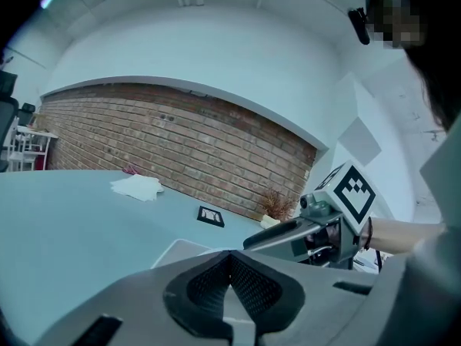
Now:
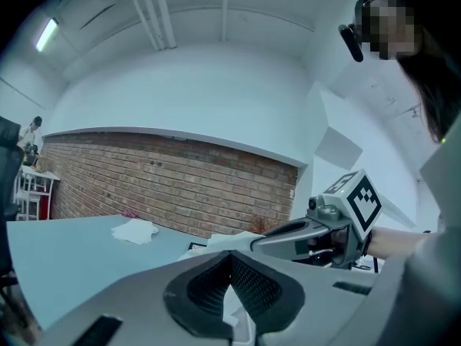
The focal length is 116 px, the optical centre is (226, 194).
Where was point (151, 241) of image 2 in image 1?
[156, 199]
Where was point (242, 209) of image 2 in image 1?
[256, 179]
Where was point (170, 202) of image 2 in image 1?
[179, 161]
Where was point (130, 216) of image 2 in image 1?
[132, 173]
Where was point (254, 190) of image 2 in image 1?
[271, 163]
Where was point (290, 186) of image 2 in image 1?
[306, 166]
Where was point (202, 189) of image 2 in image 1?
[216, 151]
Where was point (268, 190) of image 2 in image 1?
[284, 166]
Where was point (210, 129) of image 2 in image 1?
[236, 87]
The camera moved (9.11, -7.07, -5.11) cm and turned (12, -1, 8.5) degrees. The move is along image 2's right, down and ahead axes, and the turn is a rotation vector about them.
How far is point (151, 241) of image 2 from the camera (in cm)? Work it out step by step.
Match in image 1: (156, 199)
Lens distortion: too large to triangulate
Estimated depth ≈ 49.1 cm
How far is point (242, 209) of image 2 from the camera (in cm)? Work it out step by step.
Match in image 1: (256, 179)
Lens distortion: small
With the camera's turn undone = (256, 179) rotated by (-12, 1, -8.5) degrees = (257, 199)
Shift in x = 257 - 242 = 15 px
Pixels from centre = 257 - 226 = 31 px
Depth = (focal length · move right - pixels from centre · move ahead) / shift = (116 · 9.11 - 31 · (-5.11)) / 15 = (1056.76 - (-158.41)) / 15 = 1215.17 / 15 = 81.0 cm
